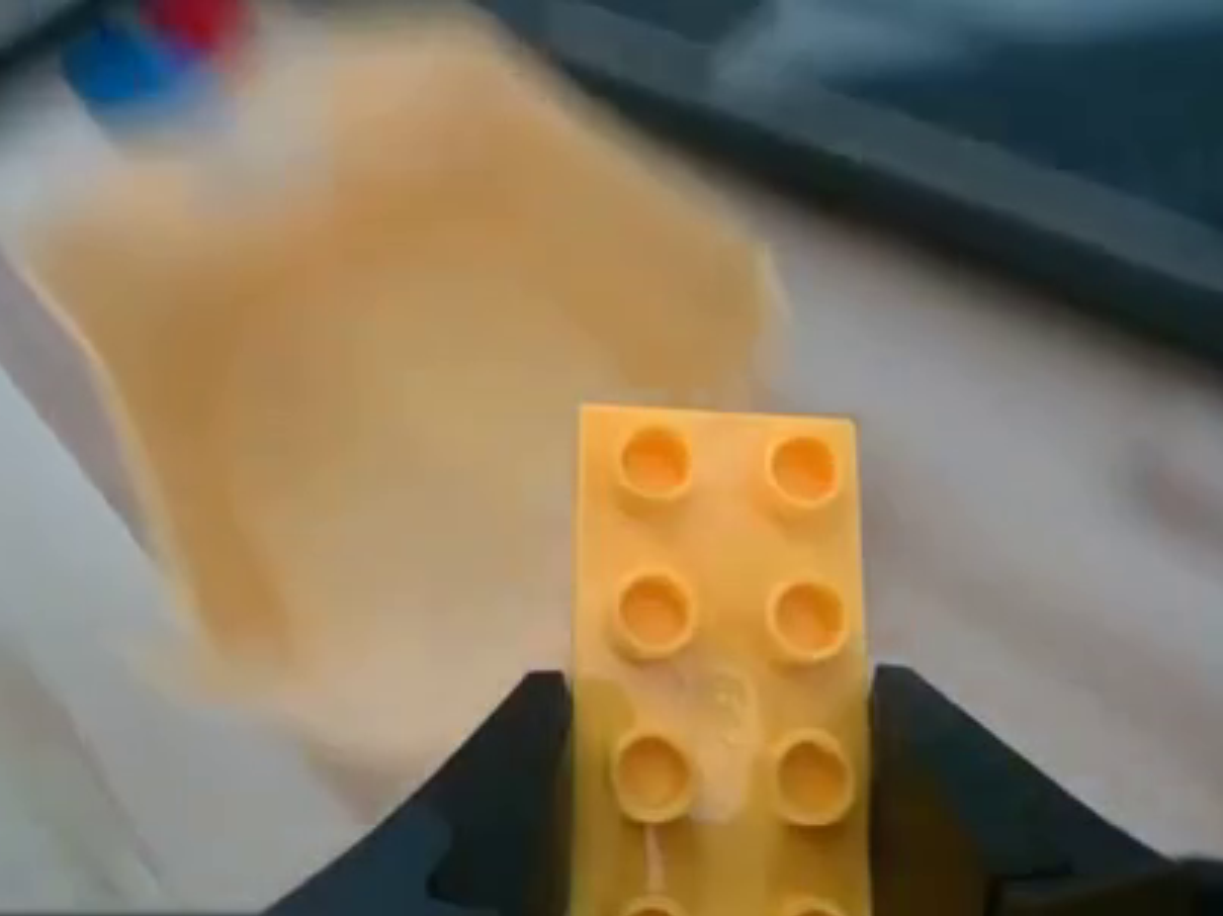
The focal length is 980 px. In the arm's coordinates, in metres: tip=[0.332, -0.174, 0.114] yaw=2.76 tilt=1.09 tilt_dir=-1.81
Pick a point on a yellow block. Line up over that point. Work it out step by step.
Yellow block: at (720, 714)
Going straight down, the gripper lands at: (679, 722)
Error right in the picture ≈ 0.006 m
Error up in the picture ≈ -0.007 m
Picture right, in the arm's axes = (cos(yaw), sin(yaw)) = (cos(2.76), sin(2.76)) = (-0.928, 0.372)
Picture up, in the arm's axes = (-sin(yaw), cos(yaw)) = (-0.372, -0.928)
Move = error right * picture right + error up * picture up = 0.006 * (-0.928, 0.372) + (-0.007) * (-0.372, -0.928) = (-0.003, 0.009) m
New position = tip + move = (0.332, -0.174) + (-0.003, 0.009) = (0.329, -0.165) m
Distance to move = sqrt((-0.003)^2 + 0.009^2) = 0.009 m
Lined up before the move (within 0.02 m)? 0.009 < 0.02, so yes
